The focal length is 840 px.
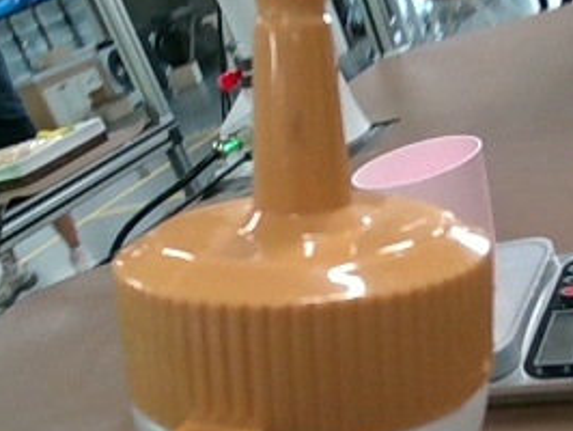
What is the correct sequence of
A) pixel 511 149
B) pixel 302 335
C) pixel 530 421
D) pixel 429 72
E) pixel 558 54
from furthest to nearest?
pixel 429 72 > pixel 558 54 > pixel 511 149 > pixel 530 421 > pixel 302 335

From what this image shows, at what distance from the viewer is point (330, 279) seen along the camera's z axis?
0.09 meters

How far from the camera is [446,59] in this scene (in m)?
1.44

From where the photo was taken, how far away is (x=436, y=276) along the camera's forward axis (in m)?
0.09

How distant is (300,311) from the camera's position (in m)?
0.09

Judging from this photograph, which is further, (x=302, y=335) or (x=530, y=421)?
(x=530, y=421)

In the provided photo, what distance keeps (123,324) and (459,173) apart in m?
0.35

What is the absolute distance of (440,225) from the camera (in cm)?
10.2

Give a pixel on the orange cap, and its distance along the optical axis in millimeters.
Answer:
(306, 309), 87 millimeters

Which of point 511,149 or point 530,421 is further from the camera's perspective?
point 511,149

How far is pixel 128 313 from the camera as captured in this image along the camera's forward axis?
0.10 metres

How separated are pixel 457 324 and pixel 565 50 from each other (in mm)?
1179

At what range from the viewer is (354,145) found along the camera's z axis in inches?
43.80

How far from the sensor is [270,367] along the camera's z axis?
0.291 feet

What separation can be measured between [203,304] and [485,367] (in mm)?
35

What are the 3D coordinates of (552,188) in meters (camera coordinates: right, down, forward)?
(0.226, -0.023, 0.691)

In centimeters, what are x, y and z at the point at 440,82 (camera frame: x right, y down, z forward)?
(23.7, -20.3, 128.2)
